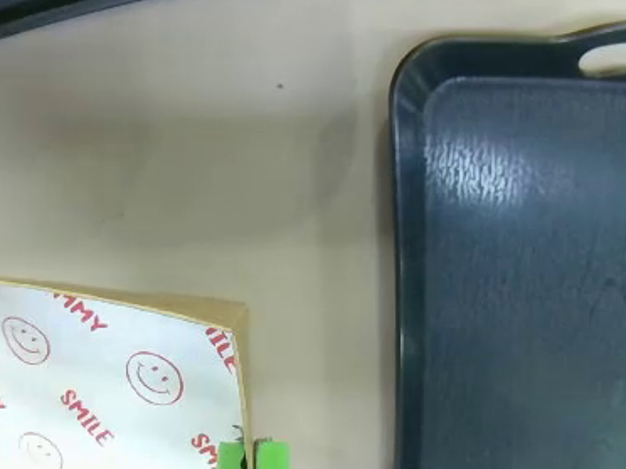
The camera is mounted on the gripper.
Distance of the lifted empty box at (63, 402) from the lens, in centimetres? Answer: 14 cm
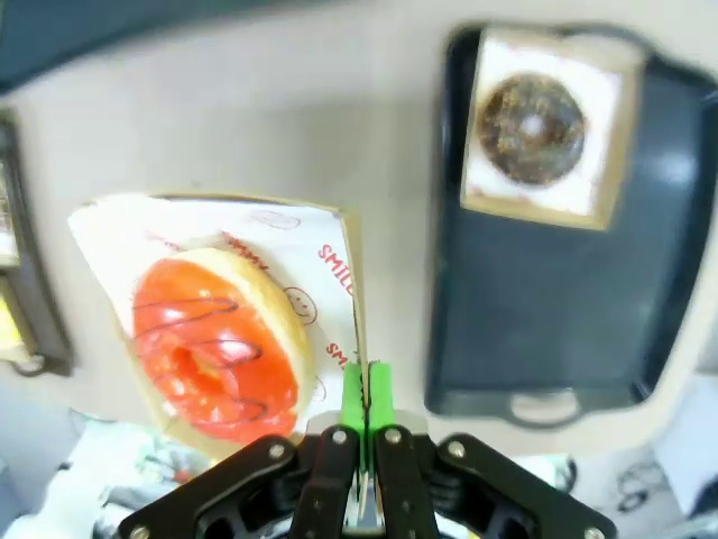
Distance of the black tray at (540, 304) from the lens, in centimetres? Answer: 38 cm
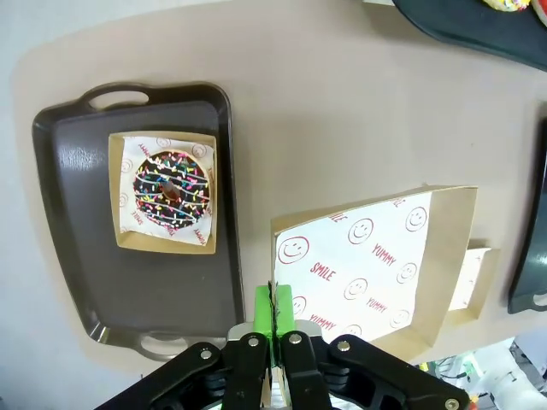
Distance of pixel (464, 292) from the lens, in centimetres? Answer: 45 cm
